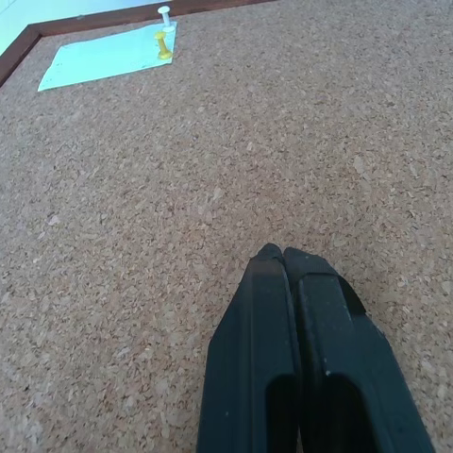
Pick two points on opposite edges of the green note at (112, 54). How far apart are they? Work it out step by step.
Physical size ~ 6.7 cm
Endpoints: (47, 70), (158, 44)
Size in the image = sqrt((158 - 47)**2 + (70 - 44)**2) = 114 px
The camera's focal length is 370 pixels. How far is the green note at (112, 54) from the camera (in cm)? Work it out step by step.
Distance from the camera = focal length * physical size / size in the image = 370 * 6.7 / 114 = 21.7 cm
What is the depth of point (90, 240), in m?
0.13
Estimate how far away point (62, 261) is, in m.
0.12
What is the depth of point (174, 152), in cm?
14.7
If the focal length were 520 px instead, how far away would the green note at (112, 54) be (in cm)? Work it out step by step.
Distance from the camera = focal length * physical size / size in the image = 520 * 6.7 / 114 = 30.6 cm
